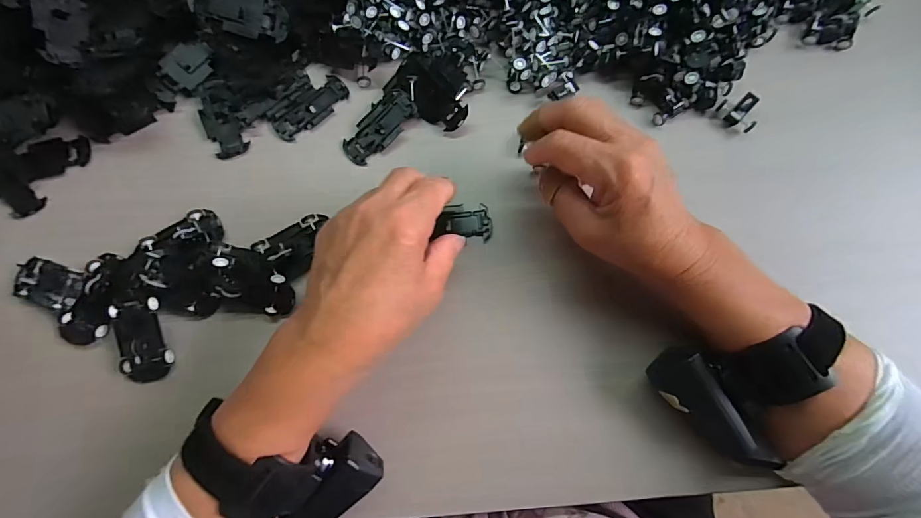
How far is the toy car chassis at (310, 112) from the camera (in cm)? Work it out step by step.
Edge pixels: (276, 134), (341, 80)
Physical size ≈ 6.7 cm
Apparent size = √((341 - 276)² + (134 - 80)²) = 85 px
Focal length ≈ 420 px
Depth = focal length × physical size / apparent size = 420 × 6.7 / 85 = 33.1 cm
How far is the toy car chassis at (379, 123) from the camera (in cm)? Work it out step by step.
Edge pixels: (407, 93), (350, 161)
Physical size ≈ 6.9 cm
Apparent size = √((407 - 350)² + (161 - 93)²) = 89 px
Depth = focal length × physical size / apparent size = 420 × 6.9 / 89 = 32.6 cm
